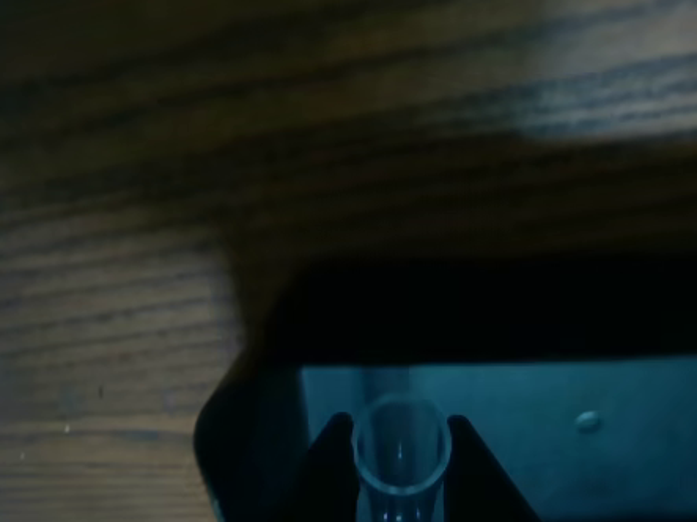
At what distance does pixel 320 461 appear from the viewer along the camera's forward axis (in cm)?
7.7

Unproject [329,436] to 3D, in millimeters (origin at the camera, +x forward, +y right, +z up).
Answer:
(85, -3, -29)

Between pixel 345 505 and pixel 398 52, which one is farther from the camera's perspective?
pixel 398 52

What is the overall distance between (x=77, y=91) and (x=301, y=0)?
4.8cm

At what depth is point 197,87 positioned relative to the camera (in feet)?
0.34

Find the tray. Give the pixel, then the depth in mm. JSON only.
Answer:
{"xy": [691, 434], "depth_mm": 143}

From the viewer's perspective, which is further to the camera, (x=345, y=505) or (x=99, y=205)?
(x=99, y=205)

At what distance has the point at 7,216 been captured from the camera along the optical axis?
0.394 feet

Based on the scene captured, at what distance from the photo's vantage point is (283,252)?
4.76 inches

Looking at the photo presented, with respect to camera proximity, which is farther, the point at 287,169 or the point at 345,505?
the point at 287,169

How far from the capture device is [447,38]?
0.312ft

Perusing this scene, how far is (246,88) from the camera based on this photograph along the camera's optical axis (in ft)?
0.34

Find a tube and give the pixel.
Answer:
(401,447)

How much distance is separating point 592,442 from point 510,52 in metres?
0.12

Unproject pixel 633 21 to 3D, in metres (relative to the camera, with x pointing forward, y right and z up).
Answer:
(0.092, 0.055, 0.046)

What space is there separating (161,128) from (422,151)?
5.4cm

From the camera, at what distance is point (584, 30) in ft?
0.31

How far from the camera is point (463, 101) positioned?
0.330 feet

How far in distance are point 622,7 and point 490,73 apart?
27 mm
